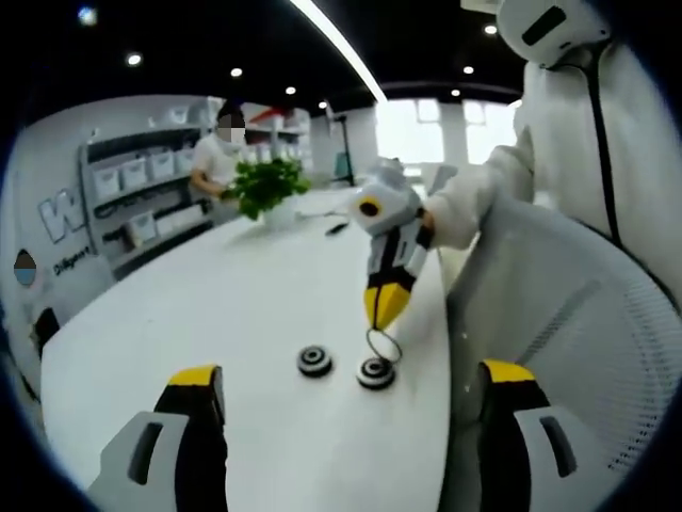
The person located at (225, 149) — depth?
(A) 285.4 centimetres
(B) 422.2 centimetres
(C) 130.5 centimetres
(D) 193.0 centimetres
C
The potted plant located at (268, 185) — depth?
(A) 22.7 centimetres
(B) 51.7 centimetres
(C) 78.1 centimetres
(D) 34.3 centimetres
C
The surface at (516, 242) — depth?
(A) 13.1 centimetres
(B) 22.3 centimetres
B
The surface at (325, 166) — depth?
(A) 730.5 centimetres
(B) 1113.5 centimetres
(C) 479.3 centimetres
C
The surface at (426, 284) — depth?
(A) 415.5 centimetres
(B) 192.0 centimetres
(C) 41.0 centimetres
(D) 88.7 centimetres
C
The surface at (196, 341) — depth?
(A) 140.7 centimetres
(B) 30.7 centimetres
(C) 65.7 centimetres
B
